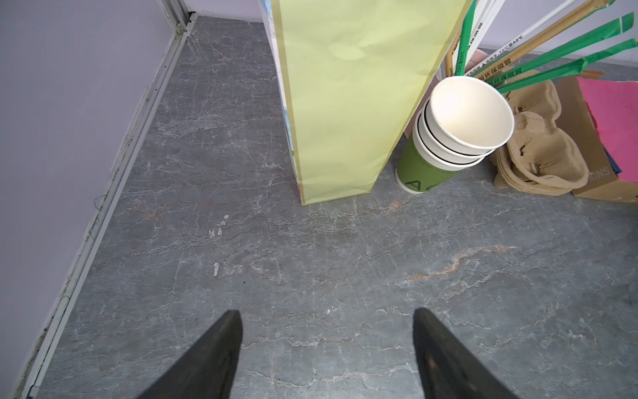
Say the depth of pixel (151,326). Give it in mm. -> I'd say 281 mm.
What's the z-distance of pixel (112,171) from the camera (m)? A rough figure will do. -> Close to 0.39 m.
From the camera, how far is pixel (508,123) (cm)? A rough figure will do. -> About 24 cm.
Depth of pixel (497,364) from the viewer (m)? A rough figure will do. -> I'd estimate 0.28 m.
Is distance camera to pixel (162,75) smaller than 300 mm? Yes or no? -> No.
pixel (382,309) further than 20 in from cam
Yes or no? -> No.
